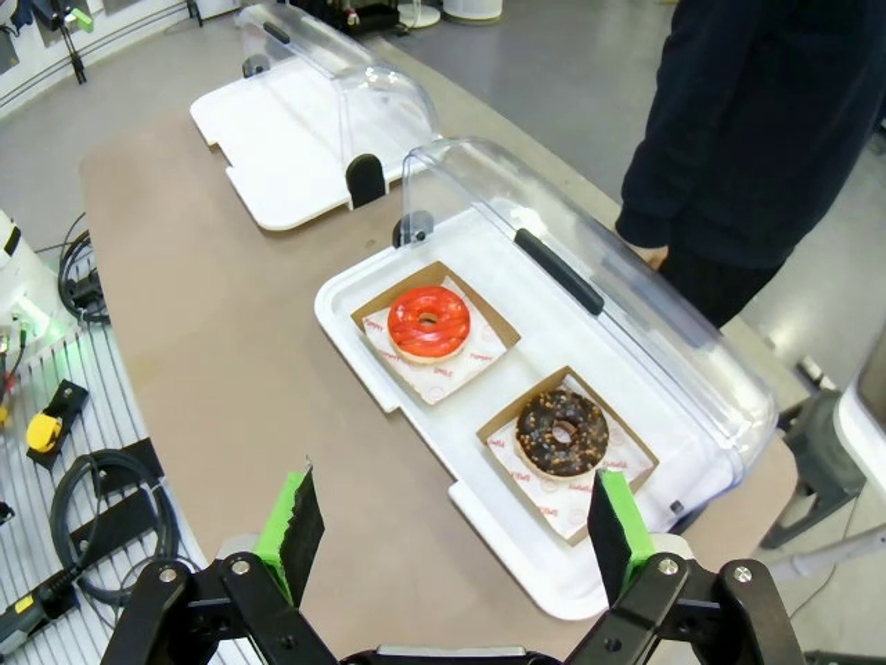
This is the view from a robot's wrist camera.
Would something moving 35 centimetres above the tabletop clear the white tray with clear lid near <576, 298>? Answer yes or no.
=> yes
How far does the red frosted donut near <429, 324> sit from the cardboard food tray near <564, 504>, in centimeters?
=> ~23.3 centimetres
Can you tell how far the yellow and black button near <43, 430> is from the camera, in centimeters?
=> Estimated at 59.5 centimetres.
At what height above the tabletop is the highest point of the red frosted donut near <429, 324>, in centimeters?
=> Its top is 4.0 centimetres up.
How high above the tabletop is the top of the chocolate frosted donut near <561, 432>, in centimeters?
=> It reaches 4.2 centimetres.
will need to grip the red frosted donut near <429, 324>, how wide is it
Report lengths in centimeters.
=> Somewhere near 8.6 centimetres.
